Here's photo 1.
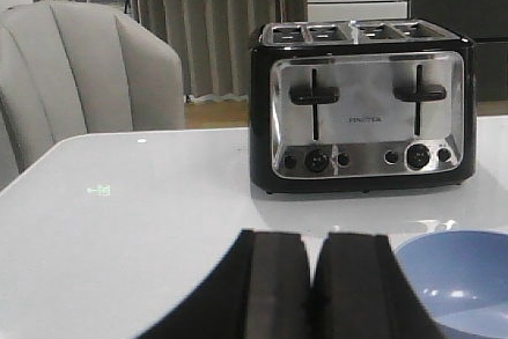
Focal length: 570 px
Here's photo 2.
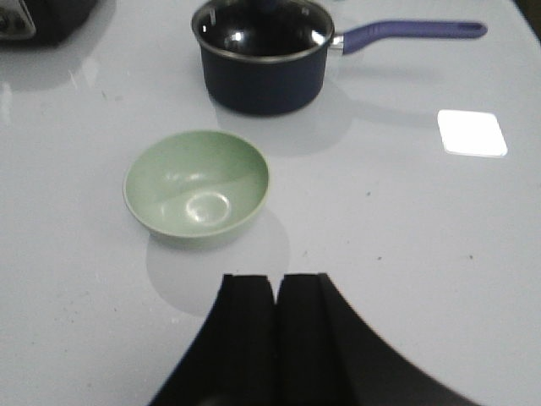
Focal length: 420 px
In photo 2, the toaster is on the left.
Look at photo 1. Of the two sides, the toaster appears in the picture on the right.
